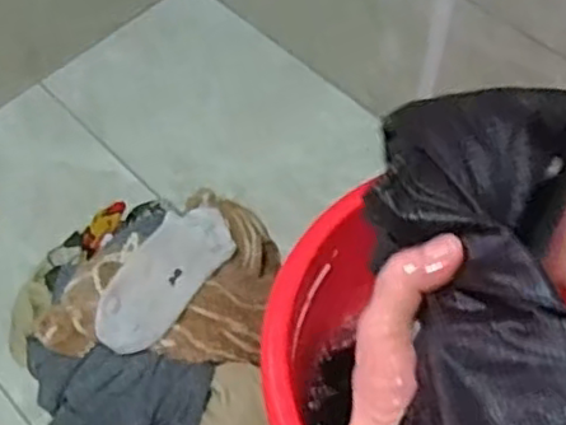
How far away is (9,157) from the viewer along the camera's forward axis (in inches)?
43.96

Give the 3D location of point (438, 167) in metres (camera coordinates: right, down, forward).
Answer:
(0.076, -0.022, 0.394)

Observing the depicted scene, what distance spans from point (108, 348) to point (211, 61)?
0.535 meters

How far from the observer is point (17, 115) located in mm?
1170

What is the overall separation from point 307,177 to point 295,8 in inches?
10.55

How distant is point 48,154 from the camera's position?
111.5cm

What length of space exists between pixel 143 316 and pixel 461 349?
0.545 metres

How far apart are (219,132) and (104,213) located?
22.4cm

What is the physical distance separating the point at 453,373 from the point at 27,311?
2.309 ft

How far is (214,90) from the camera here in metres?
1.159

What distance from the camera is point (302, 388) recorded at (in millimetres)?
568

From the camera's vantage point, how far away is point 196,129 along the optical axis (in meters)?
1.126

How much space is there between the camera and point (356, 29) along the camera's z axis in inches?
41.28

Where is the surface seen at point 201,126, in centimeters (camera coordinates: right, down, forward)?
(-11.8, -12.3, 112.7)

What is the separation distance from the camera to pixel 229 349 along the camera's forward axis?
2.817 ft

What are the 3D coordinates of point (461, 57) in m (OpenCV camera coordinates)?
(0.193, -0.169, 0.877)

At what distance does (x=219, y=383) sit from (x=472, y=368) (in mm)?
557

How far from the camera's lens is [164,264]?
0.852 metres
